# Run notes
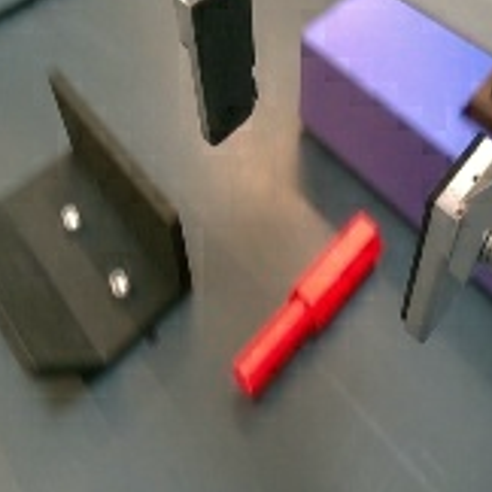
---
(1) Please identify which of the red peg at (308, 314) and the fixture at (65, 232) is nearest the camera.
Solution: red peg
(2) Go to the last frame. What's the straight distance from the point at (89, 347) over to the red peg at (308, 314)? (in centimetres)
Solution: 11.4
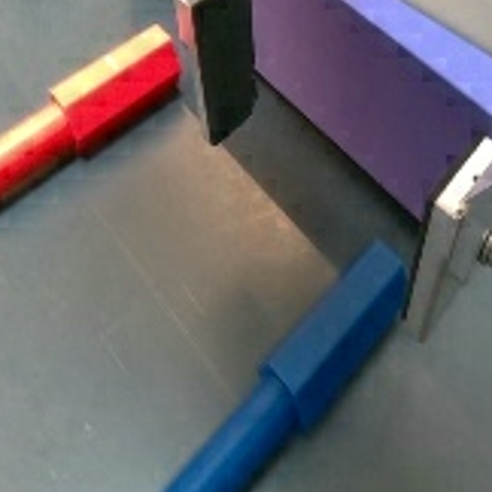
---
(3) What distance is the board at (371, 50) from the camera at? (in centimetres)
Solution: 17.5
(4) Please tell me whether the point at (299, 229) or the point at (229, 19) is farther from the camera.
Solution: point at (299, 229)
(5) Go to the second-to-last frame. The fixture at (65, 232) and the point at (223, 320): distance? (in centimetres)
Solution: 10.5
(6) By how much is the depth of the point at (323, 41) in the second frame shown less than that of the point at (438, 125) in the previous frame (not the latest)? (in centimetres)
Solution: 5.7
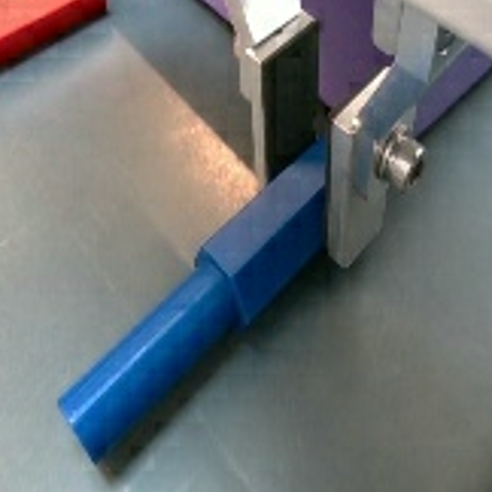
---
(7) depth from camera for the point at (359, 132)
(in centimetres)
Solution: 11.9
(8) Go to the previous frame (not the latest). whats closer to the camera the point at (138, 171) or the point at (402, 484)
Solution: point at (402, 484)
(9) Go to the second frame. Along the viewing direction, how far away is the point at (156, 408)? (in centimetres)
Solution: 16.1
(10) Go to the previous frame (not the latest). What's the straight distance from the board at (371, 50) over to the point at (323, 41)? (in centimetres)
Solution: 2.5
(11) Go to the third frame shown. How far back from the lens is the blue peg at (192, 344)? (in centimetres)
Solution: 13.2
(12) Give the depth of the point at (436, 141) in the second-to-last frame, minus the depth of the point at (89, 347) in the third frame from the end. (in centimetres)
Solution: -8.3
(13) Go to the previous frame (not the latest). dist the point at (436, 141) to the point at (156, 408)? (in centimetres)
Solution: 12.1
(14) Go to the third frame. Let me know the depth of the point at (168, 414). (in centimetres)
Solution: 12.6
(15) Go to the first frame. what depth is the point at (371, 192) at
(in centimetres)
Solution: 30.4
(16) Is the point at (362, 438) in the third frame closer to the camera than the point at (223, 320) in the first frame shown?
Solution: Yes.
